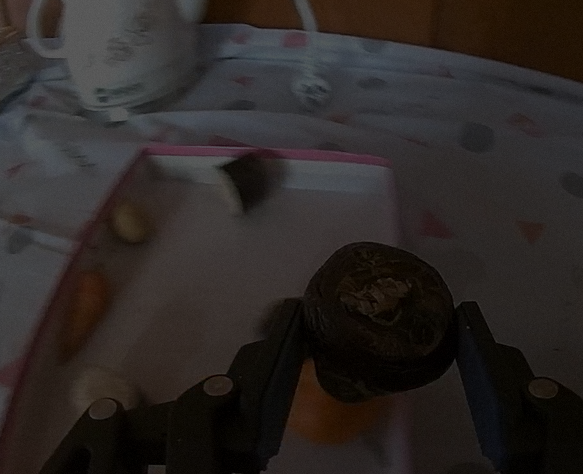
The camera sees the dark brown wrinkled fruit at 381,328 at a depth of 3.9 inches.
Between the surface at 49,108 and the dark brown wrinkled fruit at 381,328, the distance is 19.0 inches.
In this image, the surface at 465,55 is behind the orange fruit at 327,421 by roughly 9.8 inches.
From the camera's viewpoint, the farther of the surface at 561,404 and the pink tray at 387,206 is the pink tray at 387,206.
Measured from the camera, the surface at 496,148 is 12.0 inches away.
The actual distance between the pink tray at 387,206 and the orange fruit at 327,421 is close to 5.3 inches.
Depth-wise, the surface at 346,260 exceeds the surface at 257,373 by 1.1 inches.
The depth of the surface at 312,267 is 9.3 inches.
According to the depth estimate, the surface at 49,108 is 16.2 inches from the camera.
